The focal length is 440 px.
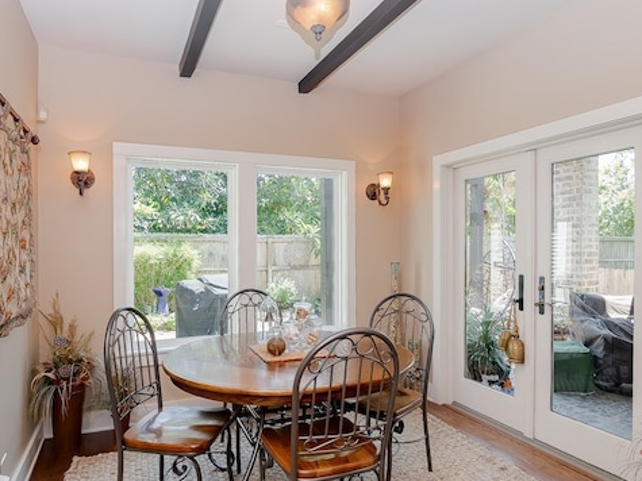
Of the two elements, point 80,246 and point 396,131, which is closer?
point 80,246

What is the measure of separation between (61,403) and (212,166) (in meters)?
2.06

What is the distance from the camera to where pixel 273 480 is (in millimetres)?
2483

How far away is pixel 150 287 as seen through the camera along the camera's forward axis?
11.2 feet

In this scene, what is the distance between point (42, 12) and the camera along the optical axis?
2.67 m

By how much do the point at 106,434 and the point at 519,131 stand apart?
3614 millimetres

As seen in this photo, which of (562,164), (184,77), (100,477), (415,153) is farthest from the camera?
(415,153)

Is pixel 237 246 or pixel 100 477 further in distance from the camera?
pixel 237 246

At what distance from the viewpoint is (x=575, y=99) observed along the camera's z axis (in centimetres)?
269

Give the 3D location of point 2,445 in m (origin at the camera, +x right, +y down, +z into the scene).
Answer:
(-1.54, 0.99, 2.02)

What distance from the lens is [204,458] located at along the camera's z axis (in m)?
2.74

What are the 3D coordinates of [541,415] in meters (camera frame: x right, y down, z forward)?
(1.49, 1.19, 2.98)

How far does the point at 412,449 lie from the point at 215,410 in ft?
4.50

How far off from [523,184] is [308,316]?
181 cm

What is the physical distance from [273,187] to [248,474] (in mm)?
2423

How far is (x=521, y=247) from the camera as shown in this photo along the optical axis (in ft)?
10.4

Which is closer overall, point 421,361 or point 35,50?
point 35,50

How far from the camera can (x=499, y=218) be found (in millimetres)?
3396

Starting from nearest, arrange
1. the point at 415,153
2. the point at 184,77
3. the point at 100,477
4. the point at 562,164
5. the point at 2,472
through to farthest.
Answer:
the point at 2,472 → the point at 100,477 → the point at 562,164 → the point at 184,77 → the point at 415,153

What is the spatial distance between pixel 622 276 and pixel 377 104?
99.8 inches

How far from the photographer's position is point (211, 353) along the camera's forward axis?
2379 millimetres

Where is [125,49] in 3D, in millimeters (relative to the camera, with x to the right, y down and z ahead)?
(-1425, -1386, 3175)

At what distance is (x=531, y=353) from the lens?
3.07 meters
